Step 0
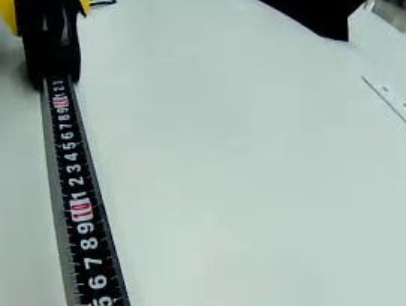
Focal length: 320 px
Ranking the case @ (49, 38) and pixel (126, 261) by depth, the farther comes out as the case @ (49, 38).
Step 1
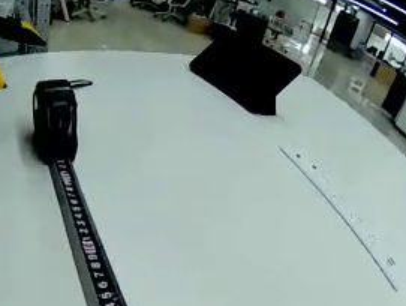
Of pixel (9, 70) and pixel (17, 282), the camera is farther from pixel (9, 70).
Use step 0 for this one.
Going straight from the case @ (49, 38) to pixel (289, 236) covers 214 millimeters.
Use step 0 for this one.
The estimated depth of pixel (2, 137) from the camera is 194 millimeters.
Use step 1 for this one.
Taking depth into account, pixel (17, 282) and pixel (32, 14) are 1322 millimeters apart.
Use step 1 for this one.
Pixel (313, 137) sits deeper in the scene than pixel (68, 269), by 414 millimeters.
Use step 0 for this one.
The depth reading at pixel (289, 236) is 177 millimeters.
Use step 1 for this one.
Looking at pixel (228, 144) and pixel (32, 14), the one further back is pixel (32, 14).
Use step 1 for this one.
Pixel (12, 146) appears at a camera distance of 351 millimeters.
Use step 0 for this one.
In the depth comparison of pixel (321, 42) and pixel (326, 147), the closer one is pixel (326, 147).
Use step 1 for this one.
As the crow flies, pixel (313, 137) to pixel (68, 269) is 558 millimeters.
